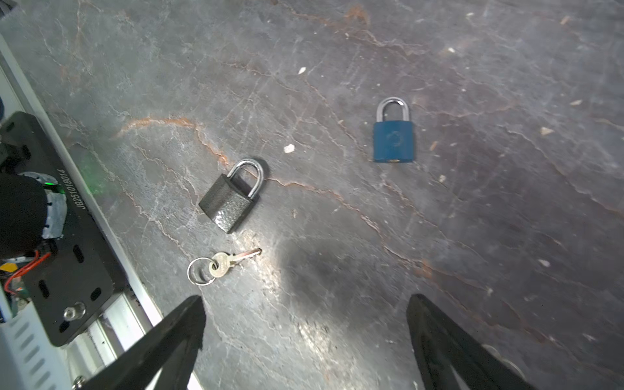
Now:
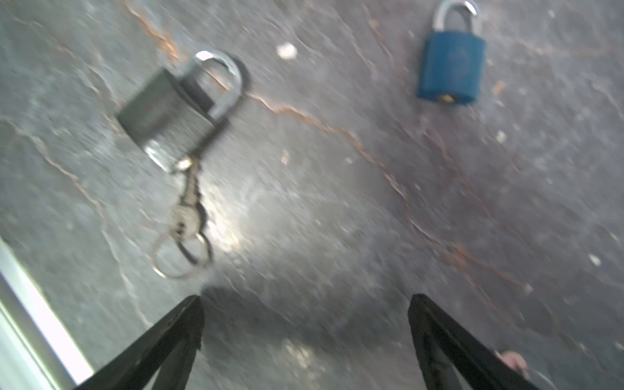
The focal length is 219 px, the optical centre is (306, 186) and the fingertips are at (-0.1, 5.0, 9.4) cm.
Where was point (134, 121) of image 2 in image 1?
[206, 205]
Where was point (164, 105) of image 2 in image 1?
[222, 194]
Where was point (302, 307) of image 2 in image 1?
[316, 315]
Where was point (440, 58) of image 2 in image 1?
[382, 139]
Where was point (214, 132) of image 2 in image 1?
[251, 205]
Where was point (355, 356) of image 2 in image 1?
[358, 351]
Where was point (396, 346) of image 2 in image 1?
[388, 343]
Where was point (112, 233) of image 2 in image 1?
[197, 273]
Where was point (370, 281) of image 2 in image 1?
[362, 293]
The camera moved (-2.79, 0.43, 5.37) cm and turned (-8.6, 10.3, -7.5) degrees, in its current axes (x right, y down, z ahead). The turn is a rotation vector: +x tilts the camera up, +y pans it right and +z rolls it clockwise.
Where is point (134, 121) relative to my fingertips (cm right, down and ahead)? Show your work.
Match in image 1: (206, 205)
Lens distortion: small, but non-square pixels can throw off triangulation
Estimated depth ≈ 8.8 cm
Right of the camera = (x − centre x) × depth / focal length = (134 − 306) × 8.8 / 219 = -6.9 cm
Down from the camera = (y − centre y) × depth / focal length = (121 − 186) × 8.8 / 219 = -2.6 cm
Offset = (right, down, depth) − fingertips = (-6.9, -2.6, 8.8) − (-0.1, 5.0, 9.4) = (-6.8, -7.6, -0.6) cm
If I closed now, would that point be between the fingertips? no
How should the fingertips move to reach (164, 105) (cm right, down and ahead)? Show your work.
Match in image 1: (222, 194)
Lens distortion: small, but non-square pixels can throw off triangulation
Estimated depth ≈ 8.8 cm
Right of the camera ≈ -5.7 cm
Down from the camera ≈ -3.1 cm
Offset = (right, down, depth) − fingertips = (-5.7, -3.1, 8.8) − (-0.1, 5.0, 9.4) = (-5.6, -8.1, -0.6) cm
If I closed now, would that point be between the fingertips? no
